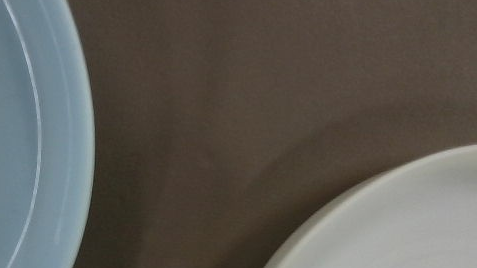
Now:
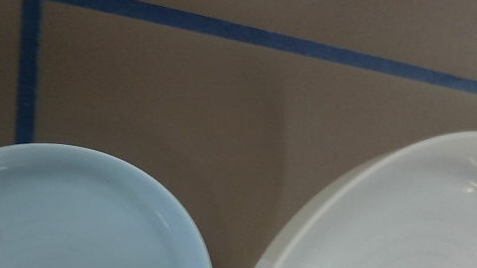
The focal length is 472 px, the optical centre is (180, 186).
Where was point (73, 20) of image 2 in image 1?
out of view
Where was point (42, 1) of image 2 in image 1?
out of view
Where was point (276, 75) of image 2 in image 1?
out of view
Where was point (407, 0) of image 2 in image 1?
out of view
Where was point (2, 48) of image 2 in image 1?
out of view
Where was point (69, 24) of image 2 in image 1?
out of view
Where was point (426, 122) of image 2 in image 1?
out of view
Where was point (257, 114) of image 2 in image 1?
out of view
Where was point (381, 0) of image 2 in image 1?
out of view
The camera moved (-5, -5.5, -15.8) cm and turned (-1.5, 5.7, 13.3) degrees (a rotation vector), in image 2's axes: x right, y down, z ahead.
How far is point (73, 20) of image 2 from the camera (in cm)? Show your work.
In image 1: out of view, so can't triangulate
Depth ≈ 24.6 cm
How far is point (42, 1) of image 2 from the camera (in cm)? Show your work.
In image 1: out of view, so can't triangulate
Depth ≈ 24.0 cm
